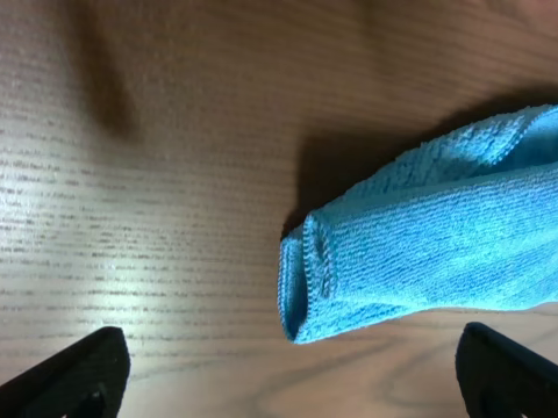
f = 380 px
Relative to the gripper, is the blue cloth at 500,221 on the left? No
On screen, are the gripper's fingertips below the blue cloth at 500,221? Yes
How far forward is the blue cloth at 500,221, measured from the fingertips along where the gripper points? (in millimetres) 67 millimetres
